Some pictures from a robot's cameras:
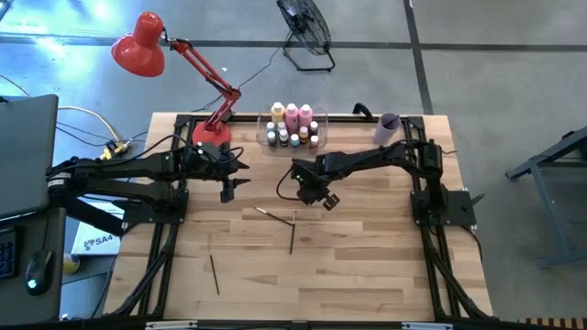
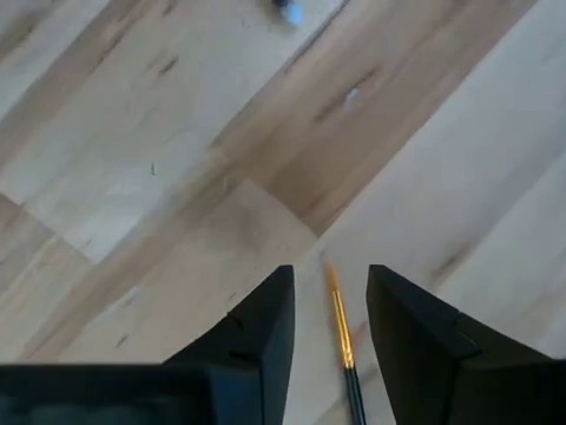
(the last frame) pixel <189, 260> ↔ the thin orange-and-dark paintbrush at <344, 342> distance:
5.8 centimeters
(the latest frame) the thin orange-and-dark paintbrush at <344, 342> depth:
12.7 centimeters
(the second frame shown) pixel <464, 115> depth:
12.1 centimeters
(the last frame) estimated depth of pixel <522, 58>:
12.1 centimeters
